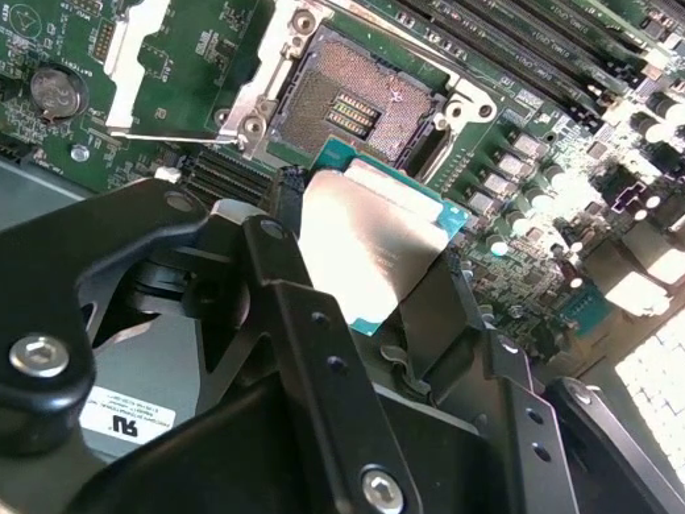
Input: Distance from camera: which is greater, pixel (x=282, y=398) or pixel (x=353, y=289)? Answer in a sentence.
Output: I'd go with pixel (x=353, y=289).
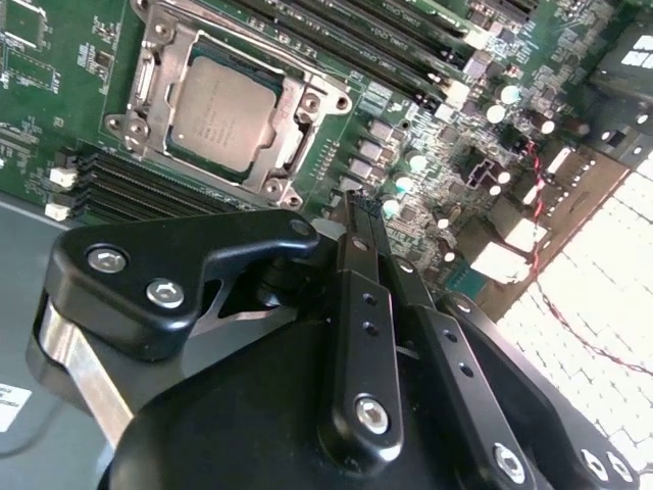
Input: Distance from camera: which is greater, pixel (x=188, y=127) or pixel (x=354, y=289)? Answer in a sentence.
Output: I'd go with pixel (x=188, y=127).
